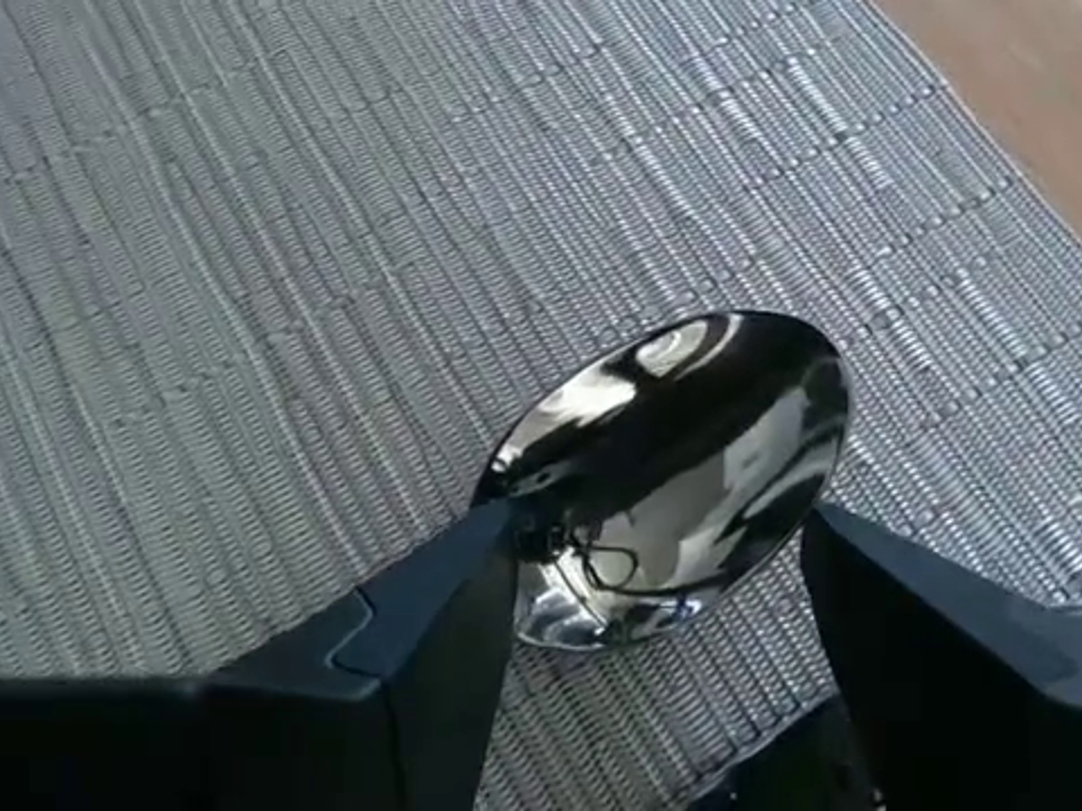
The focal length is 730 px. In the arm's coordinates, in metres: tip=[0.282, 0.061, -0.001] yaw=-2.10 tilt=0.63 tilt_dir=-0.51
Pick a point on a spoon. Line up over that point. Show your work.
Spoon: pixel (666, 476)
Going straight down, the gripper lands at: (663, 534)
Error right in the picture ≈ 0.000 m
Error up in the picture ≈ 0.008 m
Picture right, in the arm's axes = (cos(yaw), sin(yaw)) = (cos(-2.10), sin(-2.10)) = (-0.505, -0.863)
Picture up, in the arm's axes = (-sin(yaw), cos(yaw)) = (0.863, -0.505)
Move = error right × picture right + error up × picture up = 0.000 × (-0.505, -0.863) + 0.008 × (0.863, -0.505) = (0.007, -0.004) m
Goal = tip + move = (0.282, 0.061) + (0.007, -0.004) = (0.289, 0.057) m
Length of the move = √(0.007² + (-0.004)²) = 0.008 m
Lined up before the move (within 0.02 m)? 0.008 < 0.02, so yes
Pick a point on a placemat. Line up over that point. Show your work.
Placemat: pixel (217, 296)
Going straight down, the gripper lands at: (663, 534)
Error right in the picture ≈ -0.080 m
Error up in the picture ≈ 0.044 m
Picture right, in the arm's axes = (cos(yaw), sin(yaw)) = (cos(-2.10), sin(-2.10)) = (-0.505, -0.863)
Picture up, in the arm's axes = (-sin(yaw), cos(yaw)) = (0.863, -0.505)
Move = error right × picture right + error up × picture up = -0.080 × (-0.505, -0.863) + 0.044 × (0.863, -0.505) = (0.078, 0.047) m
Goal = tip + move = (0.282, 0.061) + (0.078, 0.047) = (0.360, 0.108) m
Length of the move = √(0.078² + 0.047²) = 0.091 m
Lined up before the move (within 0.02 m)? 0.091 ≥ 0.02, so no
